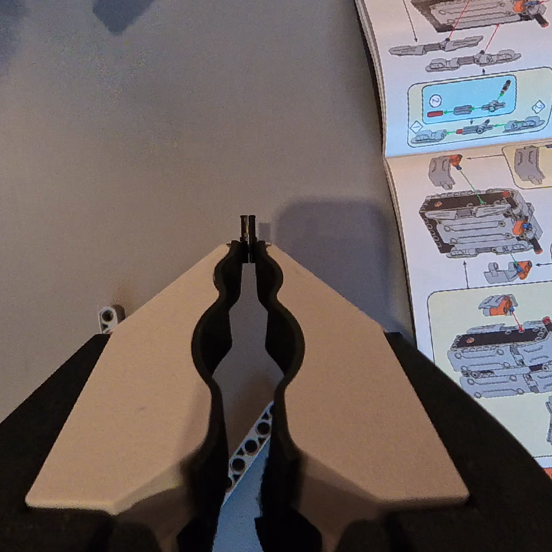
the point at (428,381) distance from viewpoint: 3 in
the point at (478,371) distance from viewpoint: 7 in
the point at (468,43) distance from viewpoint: 8 in
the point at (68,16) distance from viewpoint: 9 in
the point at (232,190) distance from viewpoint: 8 in
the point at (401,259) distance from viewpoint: 8 in
